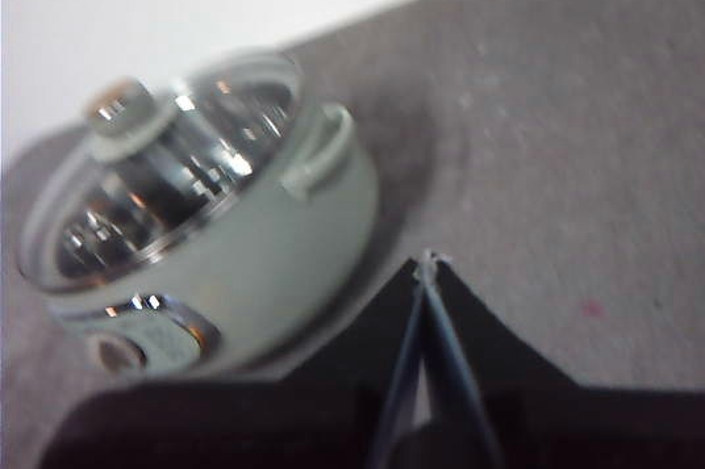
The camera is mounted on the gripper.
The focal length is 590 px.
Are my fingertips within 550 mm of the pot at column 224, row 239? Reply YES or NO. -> YES
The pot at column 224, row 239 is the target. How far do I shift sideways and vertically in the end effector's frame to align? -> left: 127 mm / down: 107 mm
